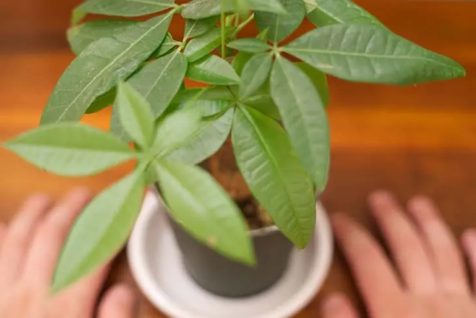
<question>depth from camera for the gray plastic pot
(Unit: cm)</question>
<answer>~63.9 centimeters</answer>
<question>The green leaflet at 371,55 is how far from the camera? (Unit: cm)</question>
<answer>~46.2 centimeters</answer>
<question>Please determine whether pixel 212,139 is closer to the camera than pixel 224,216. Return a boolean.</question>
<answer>false</answer>
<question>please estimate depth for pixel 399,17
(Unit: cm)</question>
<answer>~82.1 centimeters</answer>
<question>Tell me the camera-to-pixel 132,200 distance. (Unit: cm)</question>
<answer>~42.1 centimeters</answer>
